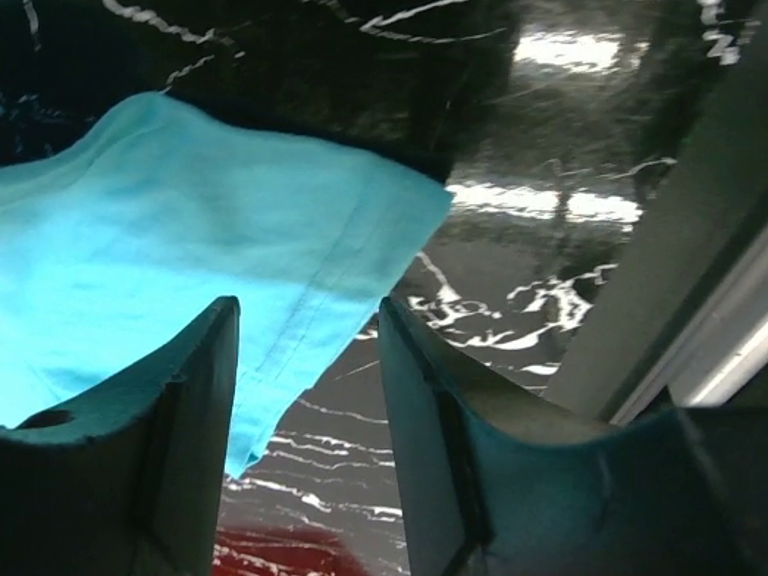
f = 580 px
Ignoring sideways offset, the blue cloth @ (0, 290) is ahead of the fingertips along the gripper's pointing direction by 2 centimeters.
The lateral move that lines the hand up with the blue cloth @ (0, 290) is 9 centimeters to the left.
